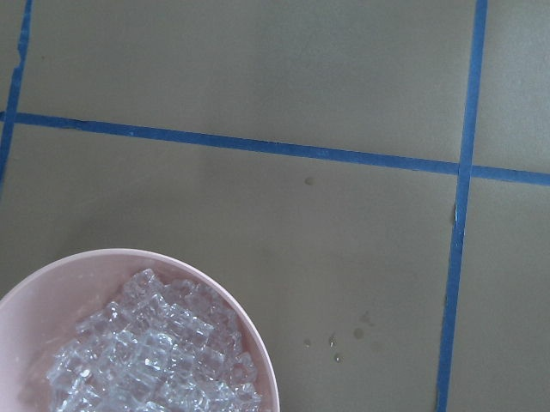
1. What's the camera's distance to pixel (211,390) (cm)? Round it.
29 cm
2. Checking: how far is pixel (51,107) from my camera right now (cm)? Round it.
36 cm
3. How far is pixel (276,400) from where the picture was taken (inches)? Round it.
9 in
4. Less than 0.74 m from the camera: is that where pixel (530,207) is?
yes
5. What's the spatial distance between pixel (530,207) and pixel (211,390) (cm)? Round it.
30 cm
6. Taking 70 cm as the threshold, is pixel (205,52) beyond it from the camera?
no
